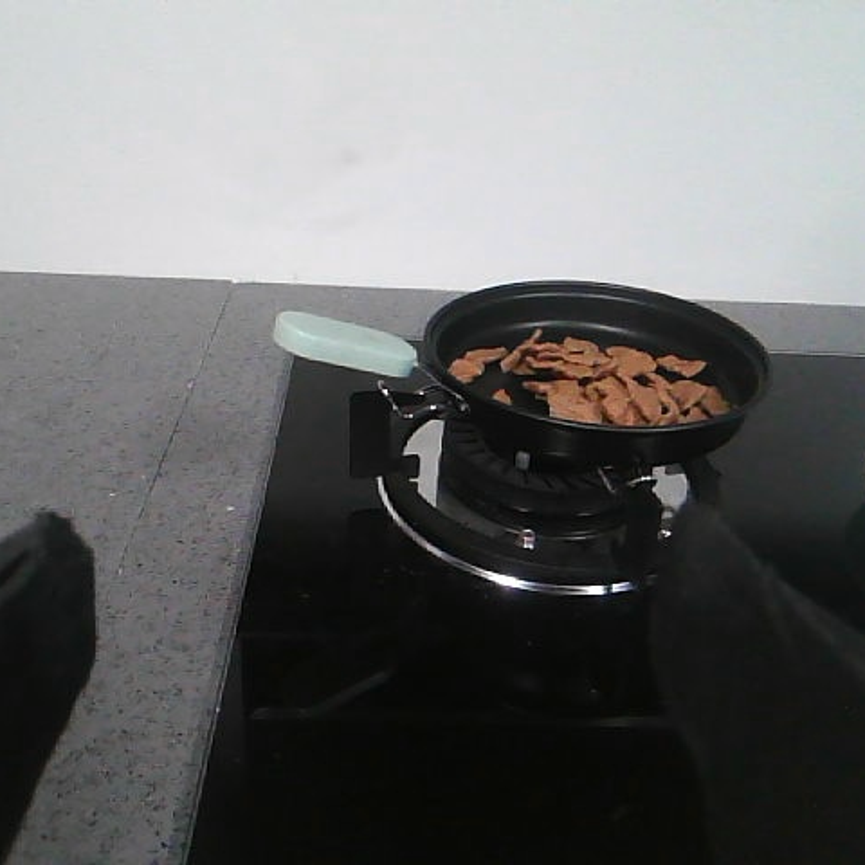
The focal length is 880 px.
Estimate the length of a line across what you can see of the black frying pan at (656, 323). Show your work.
Real size ≈ 16.1 cm
Edge pixels: (427, 373), (768, 373)
Size in pixels = 768 - 427 = 341 px
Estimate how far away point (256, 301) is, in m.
0.670
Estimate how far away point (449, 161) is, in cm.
65.6
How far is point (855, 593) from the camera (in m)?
0.408
